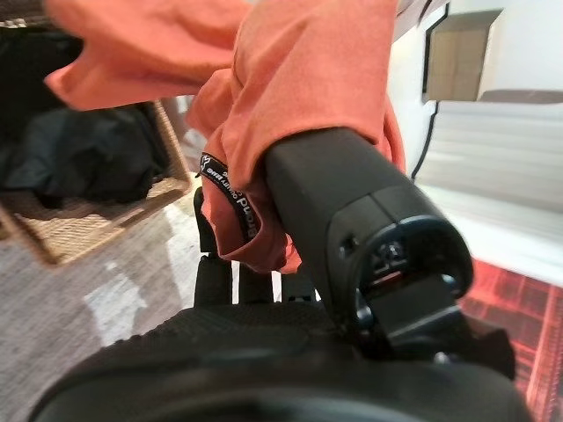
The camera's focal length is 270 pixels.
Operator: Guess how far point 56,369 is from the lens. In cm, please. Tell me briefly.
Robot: Along the camera's viewing axis, point 56,369 is 73.9 cm out.
